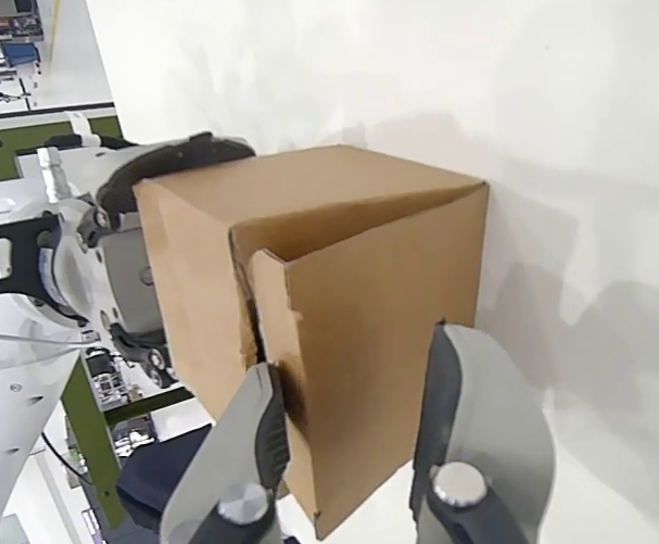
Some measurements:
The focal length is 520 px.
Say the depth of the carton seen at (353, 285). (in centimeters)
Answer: around 12.4 centimeters
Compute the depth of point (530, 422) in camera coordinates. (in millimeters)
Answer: around 88 millimeters
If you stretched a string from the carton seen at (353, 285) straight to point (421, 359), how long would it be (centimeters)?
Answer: around 3.8 centimeters
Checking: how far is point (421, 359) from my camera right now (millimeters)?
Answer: around 147 millimeters
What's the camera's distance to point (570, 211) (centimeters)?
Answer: around 12.4 centimeters
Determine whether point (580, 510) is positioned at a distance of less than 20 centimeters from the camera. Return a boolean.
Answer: true
